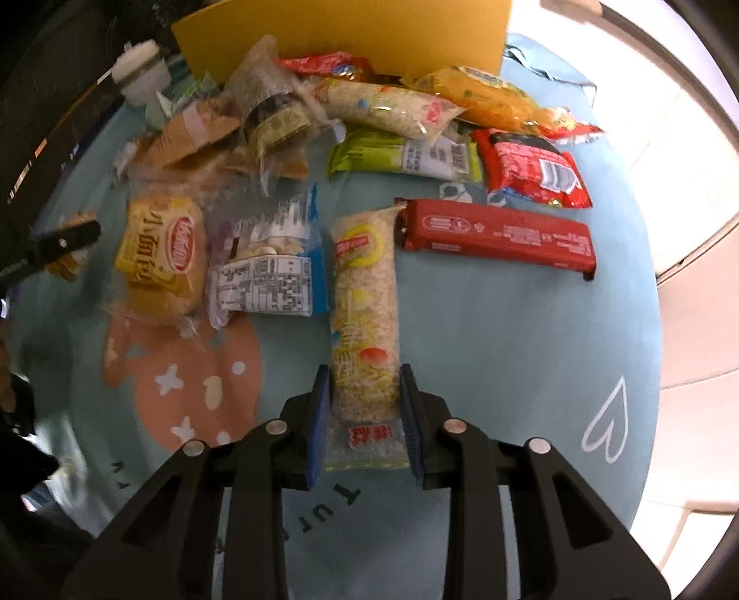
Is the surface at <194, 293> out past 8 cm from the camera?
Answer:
yes
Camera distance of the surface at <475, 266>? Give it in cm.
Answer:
14.3 cm
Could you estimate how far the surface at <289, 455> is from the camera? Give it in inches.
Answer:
2.6 in
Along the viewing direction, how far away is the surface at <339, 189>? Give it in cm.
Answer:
16.8 cm
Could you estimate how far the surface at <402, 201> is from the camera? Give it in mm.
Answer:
150 mm
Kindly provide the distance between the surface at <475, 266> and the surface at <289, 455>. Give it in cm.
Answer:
12.6 cm
